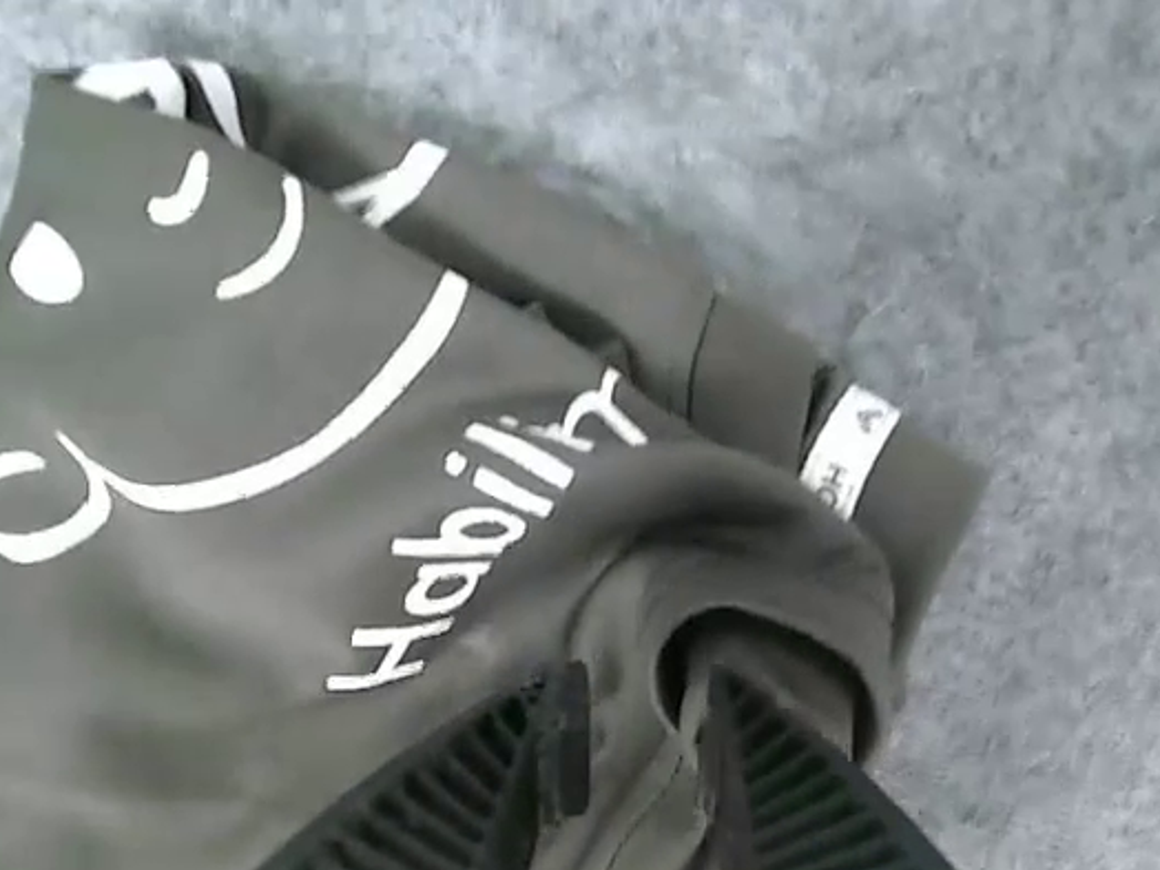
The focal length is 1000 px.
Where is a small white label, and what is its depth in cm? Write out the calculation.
Location: (851, 443)
Endpoints: (817, 436), (875, 463)
Apparent span = sqrt((875 - 817)^2 + (463 - 436)^2) = 64 px
Actual span ≈ 1.2 cm
Depth = focal length * actual span / apparent span = 1000 * 1.2 / 64 = 18.8 cm
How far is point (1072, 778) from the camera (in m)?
0.208
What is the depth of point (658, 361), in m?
0.172
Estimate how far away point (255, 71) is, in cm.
16.4
